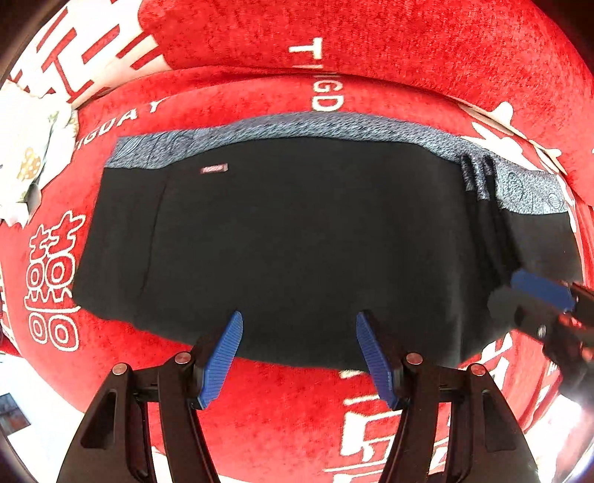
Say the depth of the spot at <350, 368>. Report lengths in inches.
5.5 inches.
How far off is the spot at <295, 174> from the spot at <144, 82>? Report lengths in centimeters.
29.7 centimeters.
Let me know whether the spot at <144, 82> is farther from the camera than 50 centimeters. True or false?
False.
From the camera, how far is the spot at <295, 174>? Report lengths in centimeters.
16.9 centimeters.
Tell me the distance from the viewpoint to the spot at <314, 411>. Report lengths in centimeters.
14.0 centimeters.
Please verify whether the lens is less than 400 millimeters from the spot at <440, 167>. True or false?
True.
